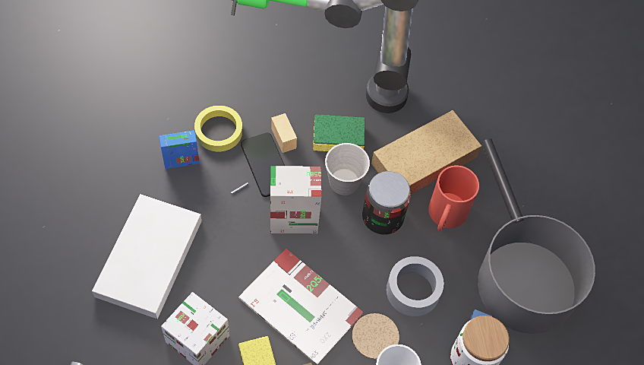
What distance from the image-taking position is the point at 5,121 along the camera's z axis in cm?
194.5

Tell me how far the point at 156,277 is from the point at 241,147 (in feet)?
1.135

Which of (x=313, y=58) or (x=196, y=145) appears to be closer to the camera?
(x=196, y=145)

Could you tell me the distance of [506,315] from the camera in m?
1.743

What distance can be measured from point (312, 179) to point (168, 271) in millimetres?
327

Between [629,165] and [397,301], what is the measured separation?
24.17 inches

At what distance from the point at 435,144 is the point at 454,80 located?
20.9 centimetres

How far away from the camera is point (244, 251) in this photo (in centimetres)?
183.1

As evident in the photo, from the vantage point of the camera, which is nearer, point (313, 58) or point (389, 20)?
point (389, 20)

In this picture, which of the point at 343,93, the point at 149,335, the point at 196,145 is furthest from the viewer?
the point at 343,93

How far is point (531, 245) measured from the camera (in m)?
1.864

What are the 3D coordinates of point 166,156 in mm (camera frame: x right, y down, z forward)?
(-313, -53, 1866)

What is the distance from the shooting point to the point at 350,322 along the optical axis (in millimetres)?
1760

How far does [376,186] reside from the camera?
177.6cm

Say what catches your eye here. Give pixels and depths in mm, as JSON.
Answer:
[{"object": "coaster", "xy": [374, 334], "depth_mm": 1757}]

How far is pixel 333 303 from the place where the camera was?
177.6 centimetres

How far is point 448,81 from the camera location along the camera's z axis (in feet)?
6.727

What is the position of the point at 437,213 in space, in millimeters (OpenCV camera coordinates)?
(230, 61, 1850)
